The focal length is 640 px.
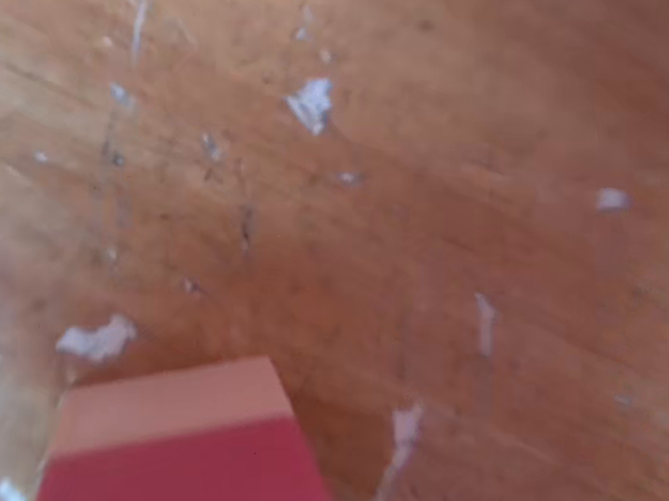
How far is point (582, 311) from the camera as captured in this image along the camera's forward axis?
114 mm

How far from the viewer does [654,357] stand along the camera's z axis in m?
0.120

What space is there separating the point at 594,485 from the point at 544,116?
63 mm

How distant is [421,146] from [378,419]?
0.137 ft

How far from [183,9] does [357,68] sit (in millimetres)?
26

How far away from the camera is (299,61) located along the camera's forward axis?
93 mm

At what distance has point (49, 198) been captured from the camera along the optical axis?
8.7 centimetres

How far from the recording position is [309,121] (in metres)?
0.095

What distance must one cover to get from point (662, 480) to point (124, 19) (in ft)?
0.392

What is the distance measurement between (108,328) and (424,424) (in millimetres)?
55

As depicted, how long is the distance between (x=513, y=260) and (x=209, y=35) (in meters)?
0.058

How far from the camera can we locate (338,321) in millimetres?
102

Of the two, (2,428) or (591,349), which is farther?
(591,349)

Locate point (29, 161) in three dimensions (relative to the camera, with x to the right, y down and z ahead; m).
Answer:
(-0.043, -0.012, 0.085)

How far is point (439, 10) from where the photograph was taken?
0.097 meters

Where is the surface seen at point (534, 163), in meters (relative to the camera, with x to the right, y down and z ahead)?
(0.030, -0.012, 0.106)

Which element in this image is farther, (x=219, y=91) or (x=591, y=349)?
(x=591, y=349)

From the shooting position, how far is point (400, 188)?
101 mm

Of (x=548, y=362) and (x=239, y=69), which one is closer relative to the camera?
(x=239, y=69)

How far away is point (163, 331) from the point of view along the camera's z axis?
0.310 ft

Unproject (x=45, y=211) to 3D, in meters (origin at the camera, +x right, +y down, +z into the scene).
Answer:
(-0.041, -0.005, 0.087)
